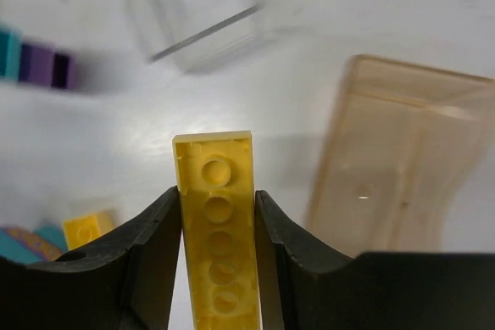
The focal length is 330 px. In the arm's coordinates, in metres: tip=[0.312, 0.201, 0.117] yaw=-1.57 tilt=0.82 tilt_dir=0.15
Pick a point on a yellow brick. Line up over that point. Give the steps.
Yellow brick: at (213, 161)
Spot straight below the gripper: (218, 197)
Error right in the image ≈ 0.002 m
Error up in the image ≈ 0.017 m
Image right, in the arm's axes = (cos(yaw), sin(yaw)) = (cos(-1.57), sin(-1.57)) = (0.001, -1.000)
Image up, in the arm's axes = (-sin(yaw), cos(yaw)) = (1.000, 0.001)
Move = error right × image right + error up × image up = 0.002 × (0.001, -1.000) + 0.017 × (1.000, 0.001) = (0.017, -0.002) m
Target = tip + move = (0.312, 0.201) + (0.017, -0.002) = (0.329, 0.199) m
Length of the move = √(0.017² + (-0.002)²) = 0.017 m
Lined up to begin with (within 0.02 m)? 0.017 < 0.02, so yes
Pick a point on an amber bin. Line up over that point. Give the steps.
Amber bin: at (411, 131)
Spot straight below the gripper: (218, 197)
Error right in the image ≈ 0.118 m
Error up in the image ≈ 0.031 m
Image right, in the arm's axes = (cos(yaw), sin(yaw)) = (cos(-1.57), sin(-1.57)) = (0.001, -1.000)
Image up, in the arm's axes = (-sin(yaw), cos(yaw)) = (1.000, 0.001)
Move = error right × image right + error up × image up = 0.118 × (0.001, -1.000) + 0.031 × (1.000, 0.001) = (0.031, -0.118) m
Target = tip + move = (0.312, 0.201) + (0.031, -0.118) = (0.343, 0.083) m
Length of the move = √(0.031² + (-0.118)²) = 0.122 m
Lined up to begin with (within 0.02 m)? 0.122 ≥ 0.02, so no
